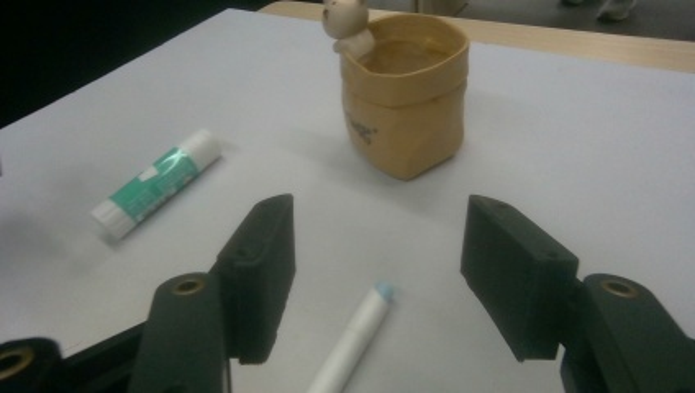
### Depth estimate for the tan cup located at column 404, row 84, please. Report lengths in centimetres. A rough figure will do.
18 centimetres.

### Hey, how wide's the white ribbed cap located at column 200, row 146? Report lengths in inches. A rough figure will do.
1 inch.

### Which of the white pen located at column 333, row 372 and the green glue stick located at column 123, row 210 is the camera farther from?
The green glue stick.

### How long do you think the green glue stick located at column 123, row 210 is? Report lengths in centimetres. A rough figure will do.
9 centimetres.

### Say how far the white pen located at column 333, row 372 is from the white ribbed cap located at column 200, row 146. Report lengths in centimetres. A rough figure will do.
19 centimetres.

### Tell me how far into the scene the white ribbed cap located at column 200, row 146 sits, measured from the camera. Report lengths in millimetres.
266 millimetres.

